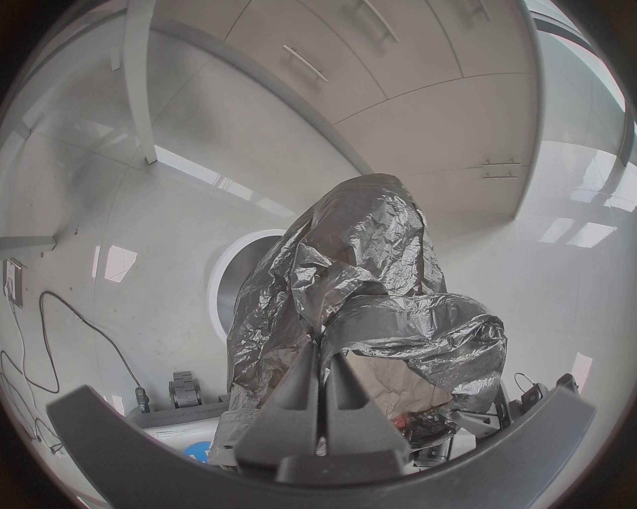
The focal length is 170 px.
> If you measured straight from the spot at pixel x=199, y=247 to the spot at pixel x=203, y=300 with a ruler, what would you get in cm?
14
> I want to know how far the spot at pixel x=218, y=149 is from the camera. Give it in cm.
39
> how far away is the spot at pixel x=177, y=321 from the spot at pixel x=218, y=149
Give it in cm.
47
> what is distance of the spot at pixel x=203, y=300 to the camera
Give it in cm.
40
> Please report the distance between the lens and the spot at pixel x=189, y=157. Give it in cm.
34
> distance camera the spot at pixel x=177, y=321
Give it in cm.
35
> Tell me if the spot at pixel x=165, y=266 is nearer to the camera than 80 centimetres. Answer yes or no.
yes
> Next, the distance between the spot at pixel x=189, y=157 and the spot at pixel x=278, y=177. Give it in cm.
28
